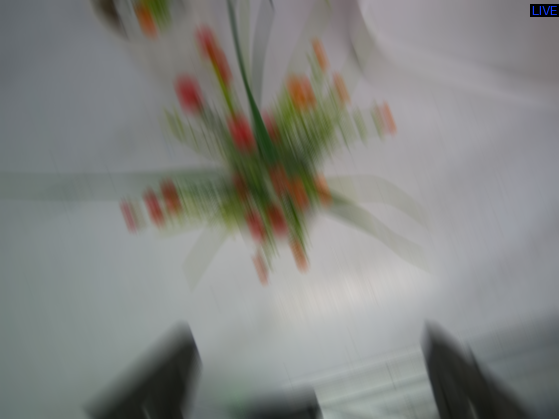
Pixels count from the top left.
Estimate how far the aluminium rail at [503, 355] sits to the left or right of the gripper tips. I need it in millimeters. right: 272 millimeters
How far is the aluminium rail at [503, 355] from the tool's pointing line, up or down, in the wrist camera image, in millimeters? down: 223 millimeters
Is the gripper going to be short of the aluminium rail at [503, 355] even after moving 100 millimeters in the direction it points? yes
